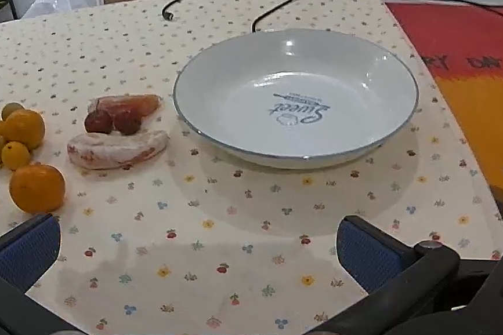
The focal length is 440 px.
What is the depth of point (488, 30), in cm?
49.0
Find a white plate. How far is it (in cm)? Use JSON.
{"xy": [295, 98], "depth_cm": 40.0}
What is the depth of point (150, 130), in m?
0.391
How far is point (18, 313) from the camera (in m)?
0.062
